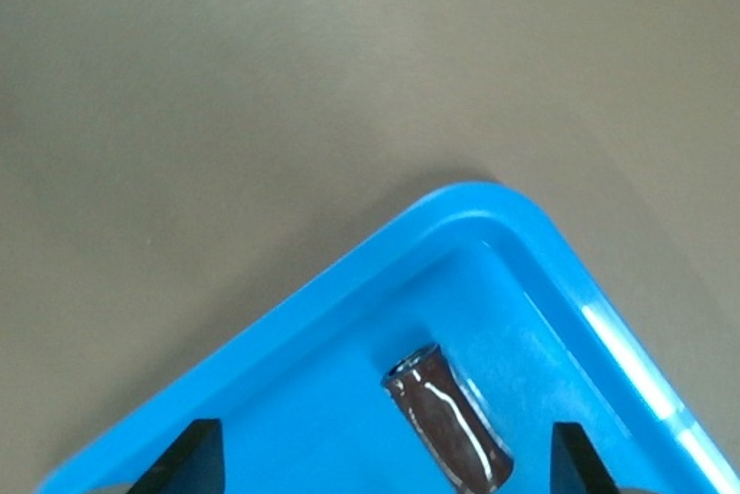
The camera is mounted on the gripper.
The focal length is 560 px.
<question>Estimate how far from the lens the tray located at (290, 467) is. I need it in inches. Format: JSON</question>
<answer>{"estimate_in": 10.0}</answer>
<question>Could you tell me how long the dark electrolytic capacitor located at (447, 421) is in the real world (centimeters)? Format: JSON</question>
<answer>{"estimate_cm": 6.4}</answer>
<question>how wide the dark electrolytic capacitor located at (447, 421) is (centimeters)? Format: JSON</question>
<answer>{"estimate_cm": 2.7}</answer>
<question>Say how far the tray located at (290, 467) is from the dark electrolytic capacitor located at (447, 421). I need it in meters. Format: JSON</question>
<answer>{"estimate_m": 0.082}</answer>
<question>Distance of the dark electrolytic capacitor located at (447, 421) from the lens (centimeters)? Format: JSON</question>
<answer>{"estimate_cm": 22.6}</answer>
